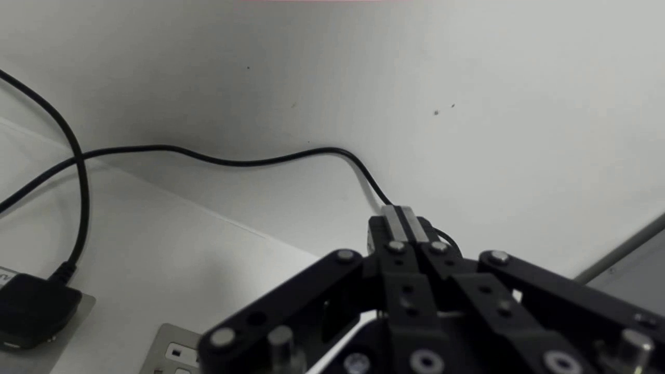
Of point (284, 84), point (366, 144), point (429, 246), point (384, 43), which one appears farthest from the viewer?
point (366, 144)

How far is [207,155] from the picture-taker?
1.377 ft

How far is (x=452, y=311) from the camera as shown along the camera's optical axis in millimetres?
107

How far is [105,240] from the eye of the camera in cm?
36.1

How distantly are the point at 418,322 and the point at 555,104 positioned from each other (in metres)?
0.400

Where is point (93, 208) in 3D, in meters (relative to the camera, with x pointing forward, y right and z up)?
(0.381, -0.250, -0.023)

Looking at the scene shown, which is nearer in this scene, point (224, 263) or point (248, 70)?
point (248, 70)

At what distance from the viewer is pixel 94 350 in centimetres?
28.7

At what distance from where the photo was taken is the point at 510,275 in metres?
0.111

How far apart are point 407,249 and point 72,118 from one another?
424mm

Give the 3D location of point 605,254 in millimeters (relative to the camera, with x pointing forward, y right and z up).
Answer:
(512, 401, -98)

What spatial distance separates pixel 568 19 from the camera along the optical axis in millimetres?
342

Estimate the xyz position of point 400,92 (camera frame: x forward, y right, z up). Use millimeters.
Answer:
(381, 79, 101)

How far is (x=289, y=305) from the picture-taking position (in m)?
0.095

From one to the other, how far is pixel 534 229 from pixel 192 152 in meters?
0.457

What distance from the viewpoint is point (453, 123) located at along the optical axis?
401 mm

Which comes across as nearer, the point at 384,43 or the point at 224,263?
the point at 384,43

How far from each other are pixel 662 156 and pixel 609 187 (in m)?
0.062

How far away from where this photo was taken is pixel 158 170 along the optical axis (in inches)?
17.10

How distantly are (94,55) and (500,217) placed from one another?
0.510 metres

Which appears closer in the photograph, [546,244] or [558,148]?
[558,148]

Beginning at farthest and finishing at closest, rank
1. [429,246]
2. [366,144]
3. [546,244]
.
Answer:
1. [546,244]
2. [366,144]
3. [429,246]

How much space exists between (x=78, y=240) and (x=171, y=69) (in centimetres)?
18.8
